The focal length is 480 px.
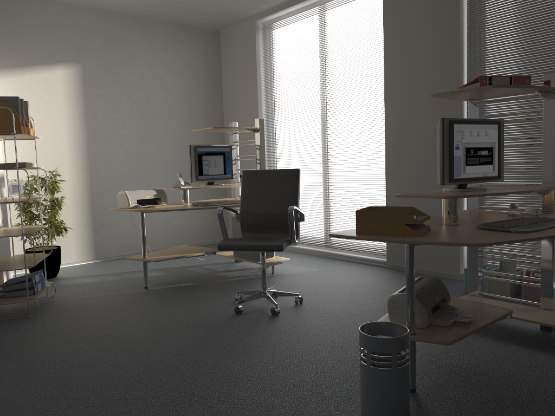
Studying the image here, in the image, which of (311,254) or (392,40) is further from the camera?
(311,254)

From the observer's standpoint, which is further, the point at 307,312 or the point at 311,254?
the point at 311,254

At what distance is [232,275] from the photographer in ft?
15.7

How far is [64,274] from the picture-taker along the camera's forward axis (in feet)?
16.8

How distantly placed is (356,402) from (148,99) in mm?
4976

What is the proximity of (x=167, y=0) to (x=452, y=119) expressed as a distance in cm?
403

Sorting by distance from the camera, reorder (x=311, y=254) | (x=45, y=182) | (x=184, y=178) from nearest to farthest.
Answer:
1. (x=45, y=182)
2. (x=311, y=254)
3. (x=184, y=178)

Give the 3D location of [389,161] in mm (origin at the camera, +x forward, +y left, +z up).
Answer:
(4777, -1112, 461)

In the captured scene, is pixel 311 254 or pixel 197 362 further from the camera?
pixel 311 254

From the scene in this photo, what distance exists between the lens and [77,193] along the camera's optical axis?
5.60 metres

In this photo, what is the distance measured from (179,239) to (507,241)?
5048 millimetres

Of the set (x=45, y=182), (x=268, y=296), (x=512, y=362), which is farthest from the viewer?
(x=45, y=182)

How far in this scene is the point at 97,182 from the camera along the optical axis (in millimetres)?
5747

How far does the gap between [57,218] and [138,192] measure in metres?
1.35

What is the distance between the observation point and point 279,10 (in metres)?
5.80

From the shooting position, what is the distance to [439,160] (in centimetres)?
271

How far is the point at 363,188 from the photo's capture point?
5.12 metres

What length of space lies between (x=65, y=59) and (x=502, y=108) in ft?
15.1

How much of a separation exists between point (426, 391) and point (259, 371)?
841mm

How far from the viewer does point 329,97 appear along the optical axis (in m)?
5.55

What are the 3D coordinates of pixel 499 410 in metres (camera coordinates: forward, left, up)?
(2.06, -0.95, -0.87)

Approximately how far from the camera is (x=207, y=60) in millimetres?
6655

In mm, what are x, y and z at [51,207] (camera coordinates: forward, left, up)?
(4999, 2348, 3)
